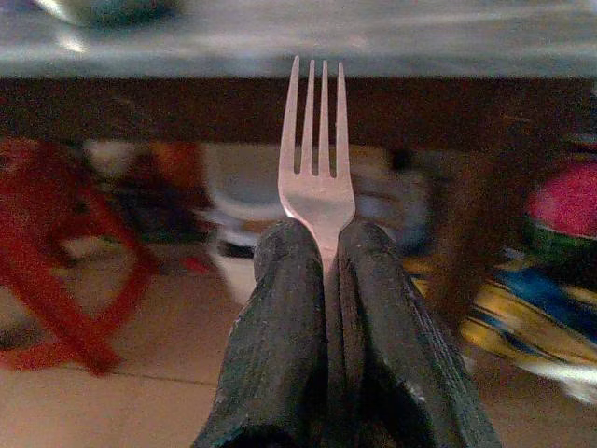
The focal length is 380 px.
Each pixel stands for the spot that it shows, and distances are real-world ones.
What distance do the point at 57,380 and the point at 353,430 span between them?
1027 millimetres

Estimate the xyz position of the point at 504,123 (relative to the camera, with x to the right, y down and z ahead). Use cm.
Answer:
(15.6, -7.2, 28.1)

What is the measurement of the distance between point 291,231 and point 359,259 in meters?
0.02

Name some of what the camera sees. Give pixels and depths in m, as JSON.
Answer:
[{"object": "fork", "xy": [317, 196], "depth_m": 0.112}]

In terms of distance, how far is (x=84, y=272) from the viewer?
1.02m

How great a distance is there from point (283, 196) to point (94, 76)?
0.27m

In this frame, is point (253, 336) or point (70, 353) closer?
point (253, 336)

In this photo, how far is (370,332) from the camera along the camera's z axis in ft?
0.21

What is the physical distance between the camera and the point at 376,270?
72 millimetres

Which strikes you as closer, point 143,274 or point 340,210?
point 340,210

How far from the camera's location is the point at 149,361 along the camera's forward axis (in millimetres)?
875

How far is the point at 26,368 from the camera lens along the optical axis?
2.793ft

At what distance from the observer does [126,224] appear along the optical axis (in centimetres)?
94.3

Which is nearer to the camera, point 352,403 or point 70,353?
point 352,403

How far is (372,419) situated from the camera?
6.4 centimetres

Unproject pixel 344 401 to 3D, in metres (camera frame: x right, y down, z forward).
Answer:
(0.009, 0.035, 0.071)

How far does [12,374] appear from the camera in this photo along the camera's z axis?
0.86 meters
